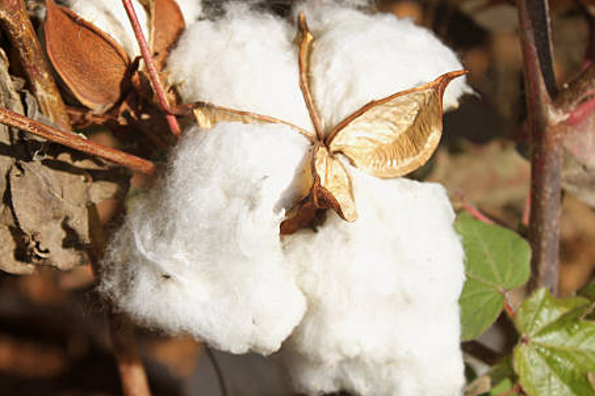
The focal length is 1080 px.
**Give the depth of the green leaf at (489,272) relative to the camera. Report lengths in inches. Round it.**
It's roughly 9 in from the lens.

